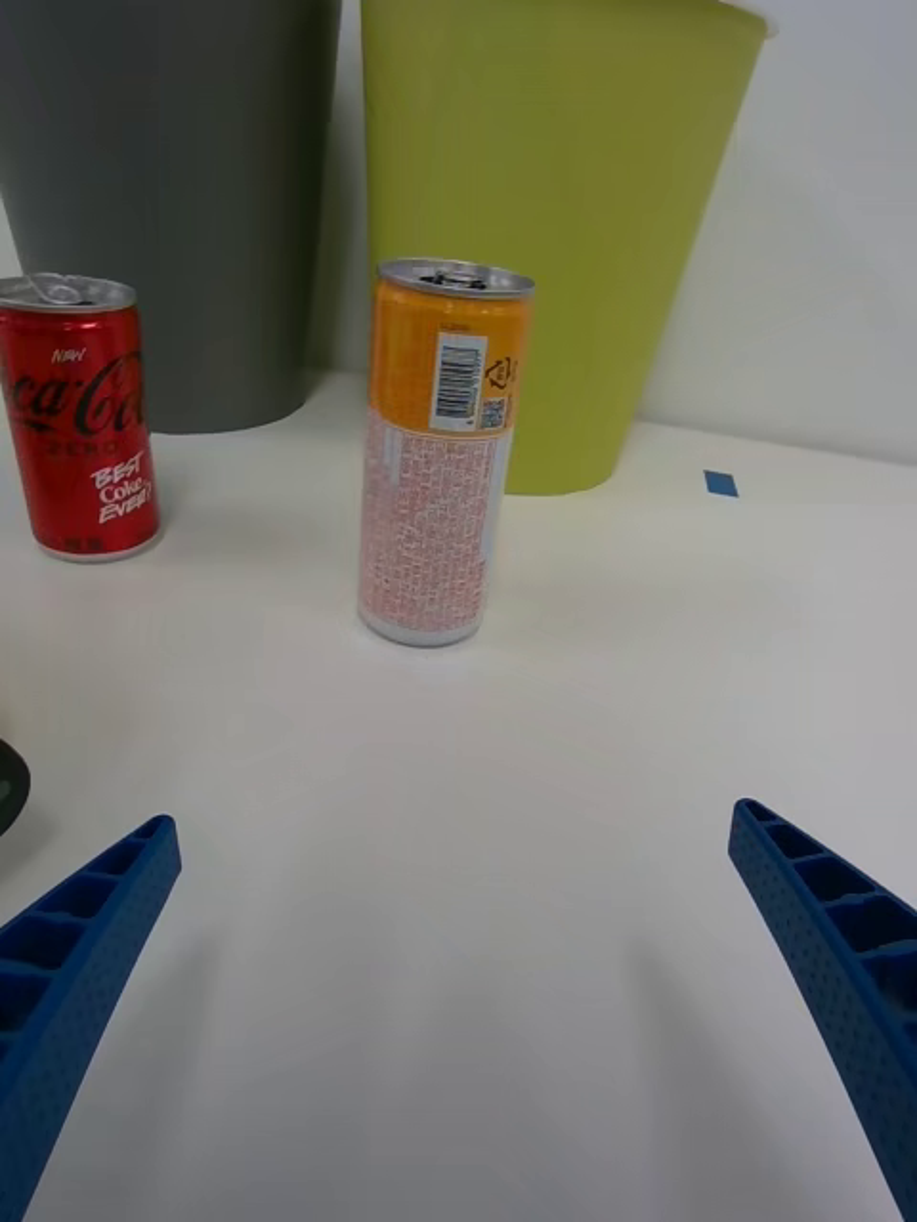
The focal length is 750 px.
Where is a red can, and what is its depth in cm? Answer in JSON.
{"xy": [71, 371], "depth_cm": 27.1}
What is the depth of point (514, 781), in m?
0.241
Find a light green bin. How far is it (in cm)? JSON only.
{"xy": [600, 159], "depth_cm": 32.5}
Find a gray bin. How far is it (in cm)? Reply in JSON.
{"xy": [199, 163], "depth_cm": 36.4}
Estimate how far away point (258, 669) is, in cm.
27.3
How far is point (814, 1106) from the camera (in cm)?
16.8
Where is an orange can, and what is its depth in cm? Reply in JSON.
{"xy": [447, 363], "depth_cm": 23.0}
